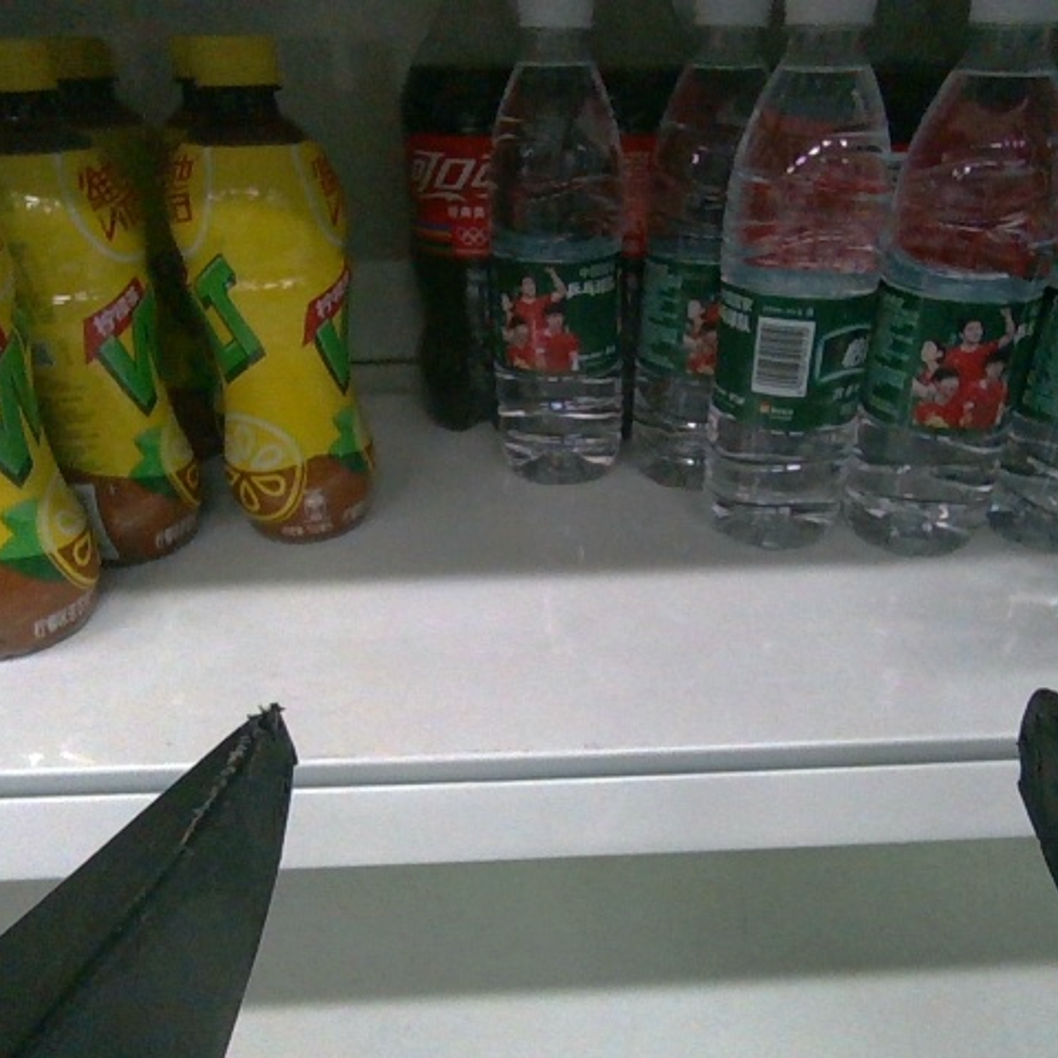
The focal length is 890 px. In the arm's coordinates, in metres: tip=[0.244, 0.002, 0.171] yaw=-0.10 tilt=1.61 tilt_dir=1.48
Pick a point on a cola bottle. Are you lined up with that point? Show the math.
Cola bottle: pixel (448, 245)
Where the gripper would land, going straight down: below the image
Offset right in the image ~ -0.072 m
Offset up in the image ~ 0.394 m
Image right, in the arm's axes = (cos(yaw), sin(yaw)) = (cos(-0.10), sin(-0.10)) = (0.995, -0.100)
Image up, in the arm's axes = (-sin(yaw), cos(yaw)) = (0.100, 0.995)
Move = offset right * image right + offset up * image up = -0.072 * (0.995, -0.100) + 0.394 * (0.100, 0.995) = (-0.032, 0.399) m
Goal = tip + move = (0.244, 0.002) + (-0.032, 0.399) = (0.212, 0.401) m
Length of the move = sqrt((-0.032)**2 + 0.399**2) = 0.400 m
Lined up (within 0.02 m)? 0.400 >= 0.02, so no
